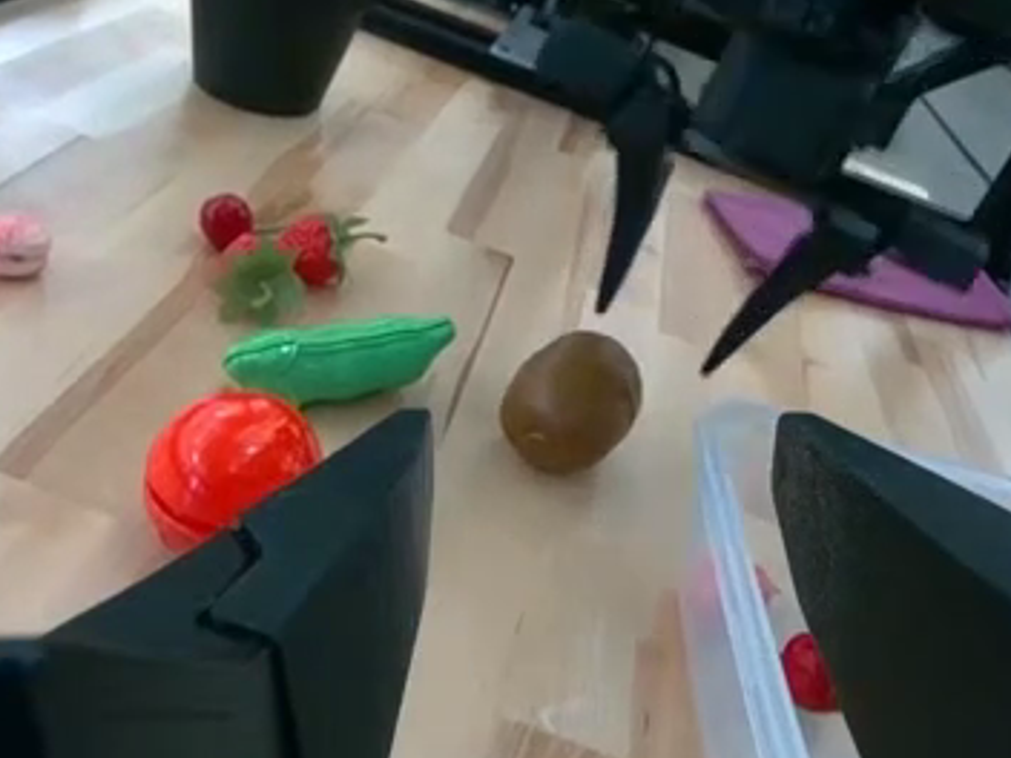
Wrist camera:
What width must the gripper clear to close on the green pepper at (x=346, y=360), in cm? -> 3.1 cm.
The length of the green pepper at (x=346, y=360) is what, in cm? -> 8.7 cm.
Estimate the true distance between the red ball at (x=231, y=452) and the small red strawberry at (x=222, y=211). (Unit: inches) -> 7.0 in.
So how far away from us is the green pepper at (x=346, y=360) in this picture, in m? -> 0.364 m.
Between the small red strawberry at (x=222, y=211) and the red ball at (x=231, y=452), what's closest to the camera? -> The red ball.
